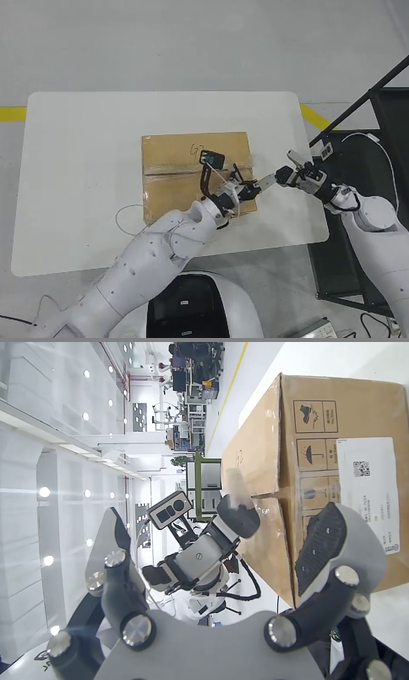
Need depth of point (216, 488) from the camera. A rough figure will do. 230cm
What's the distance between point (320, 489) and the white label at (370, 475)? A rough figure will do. 6cm
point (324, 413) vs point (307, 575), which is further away point (324, 413)
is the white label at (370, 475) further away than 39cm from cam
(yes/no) no
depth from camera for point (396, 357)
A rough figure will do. 18cm
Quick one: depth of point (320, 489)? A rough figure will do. 18cm
